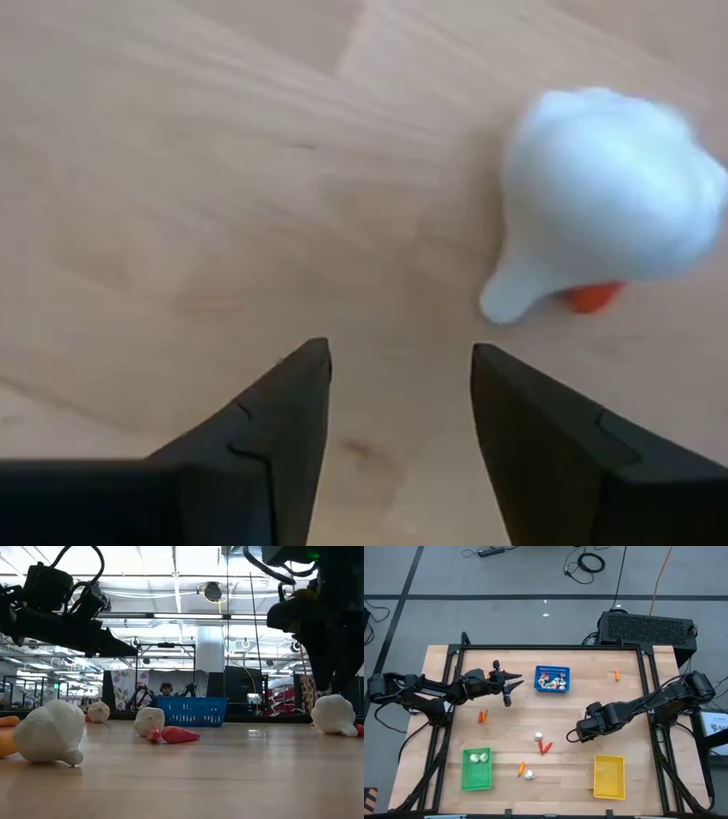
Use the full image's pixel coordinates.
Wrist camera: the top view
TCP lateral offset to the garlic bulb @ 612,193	Right by 46mm
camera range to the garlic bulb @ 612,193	109mm
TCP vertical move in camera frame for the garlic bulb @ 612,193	Up
